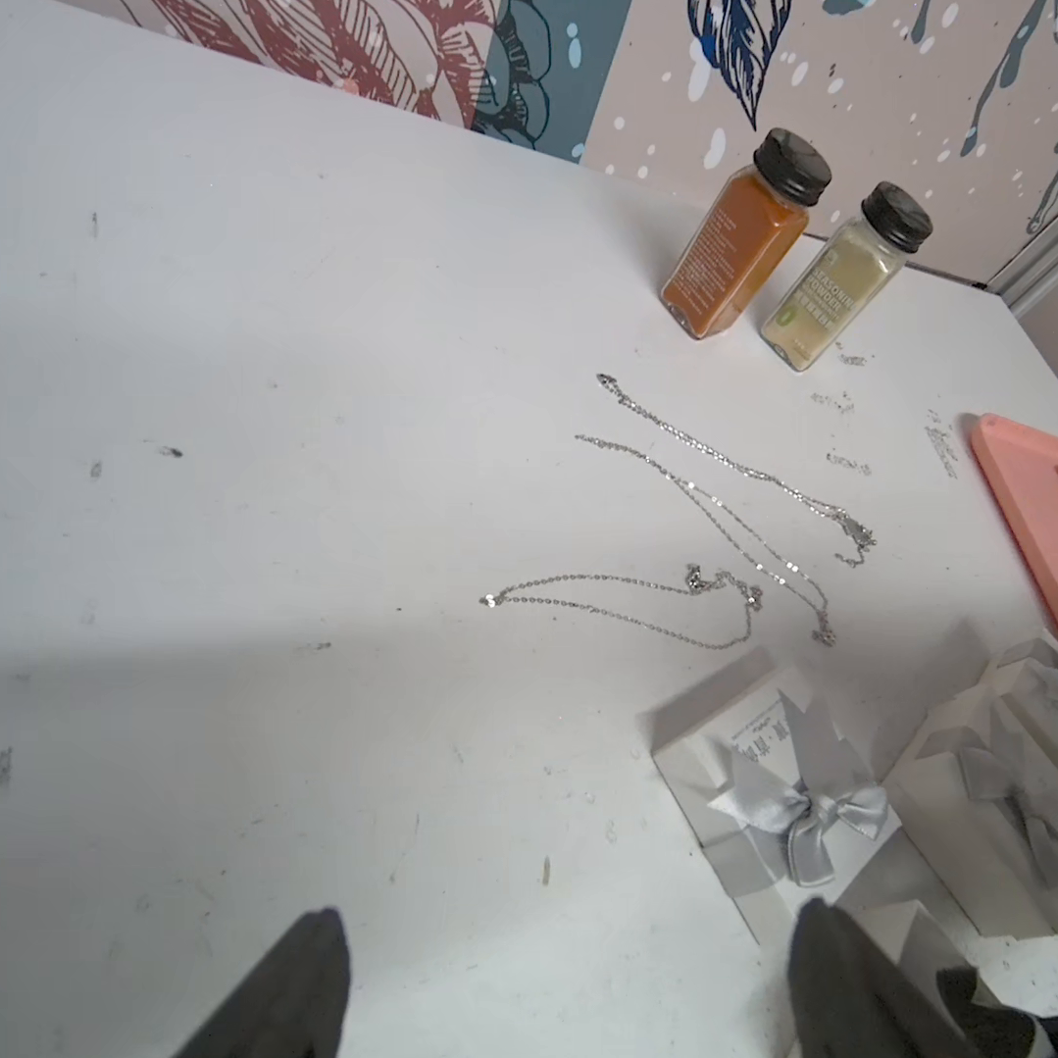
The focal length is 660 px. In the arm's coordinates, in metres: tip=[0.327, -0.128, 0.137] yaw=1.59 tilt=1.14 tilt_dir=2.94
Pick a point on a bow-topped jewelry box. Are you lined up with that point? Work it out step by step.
Bow-topped jewelry box: pixel (778, 790)
Spot straight below the gripper: (382, 1001)
Offset right in the picture ≈ 0.129 m
Offset up in the picture ≈ 0.064 m
Picture right, in the arm's axes = (cos(yaw), sin(yaw)) = (cos(1.59), sin(1.59)) = (-0.019, 1.000)
Picture up, in the arm's axes = (-sin(yaw), cos(yaw)) = (-1.000, -0.019)
Move = offset right * picture right + offset up * picture up = 0.129 * (-0.019, 1.000) + 0.064 * (-1.000, -0.019) = (-0.066, 0.128) m
New position = tip + move = (0.327, -0.128) + (-0.066, 0.128) = (0.261, 0.000) m
Distance to move = sqrt((-0.066)^2 + 0.128^2) = 0.144 m
Lined up (within 0.02 m)? 0.144 >= 0.02, so no
